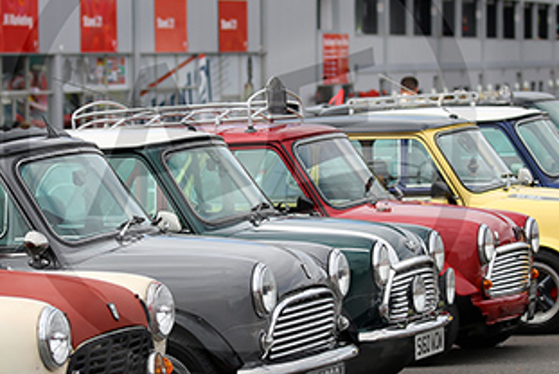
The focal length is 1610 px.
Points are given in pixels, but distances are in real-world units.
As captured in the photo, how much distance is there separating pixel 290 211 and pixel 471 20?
5258 cm

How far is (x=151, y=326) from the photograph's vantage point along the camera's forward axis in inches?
310

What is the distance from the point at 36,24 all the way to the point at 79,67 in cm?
196

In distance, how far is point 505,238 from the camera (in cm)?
1231

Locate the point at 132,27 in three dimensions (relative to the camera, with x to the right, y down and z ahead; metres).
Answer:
(-3.59, -3.88, 39.14)

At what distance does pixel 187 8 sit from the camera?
41.4 metres

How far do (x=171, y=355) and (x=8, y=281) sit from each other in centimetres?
140

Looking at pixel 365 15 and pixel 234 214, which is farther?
pixel 365 15

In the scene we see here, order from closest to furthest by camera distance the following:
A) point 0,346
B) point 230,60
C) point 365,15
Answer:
point 0,346 < point 230,60 < point 365,15

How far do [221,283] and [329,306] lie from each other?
860mm

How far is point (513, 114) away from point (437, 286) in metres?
4.71

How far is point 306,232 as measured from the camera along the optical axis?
34.4 feet

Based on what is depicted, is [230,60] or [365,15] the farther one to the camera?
[365,15]

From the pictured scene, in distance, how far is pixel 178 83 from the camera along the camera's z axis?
41.4 metres

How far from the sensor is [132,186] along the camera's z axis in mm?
10508

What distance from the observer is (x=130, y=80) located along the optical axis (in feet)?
128

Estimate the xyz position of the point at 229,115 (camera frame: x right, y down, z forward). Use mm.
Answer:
(-411, -580, 13147)

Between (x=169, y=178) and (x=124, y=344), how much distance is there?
3001mm

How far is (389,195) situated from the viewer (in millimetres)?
12735

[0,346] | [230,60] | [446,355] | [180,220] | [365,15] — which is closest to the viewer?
[0,346]

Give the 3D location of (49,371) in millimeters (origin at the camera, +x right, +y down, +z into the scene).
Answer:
(-1018, 815, 7137)

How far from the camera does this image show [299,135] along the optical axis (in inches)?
477

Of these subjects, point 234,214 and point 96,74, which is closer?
point 234,214
